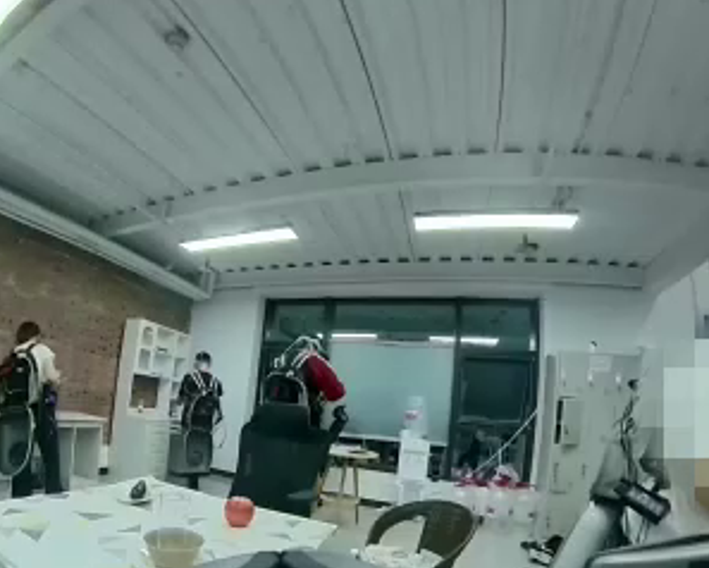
The depth of the bowl located at (170, 547) is 0.48 metres.
From where the picture was taken, the spot at (595, 368) is about 3.29 metres away.
The spot at (469, 165) lies at roughly 2.59 metres from the camera.
The Euclidean distance from the spot at (469, 165) to the bowl located at (170, 547) measures 2.73 metres.
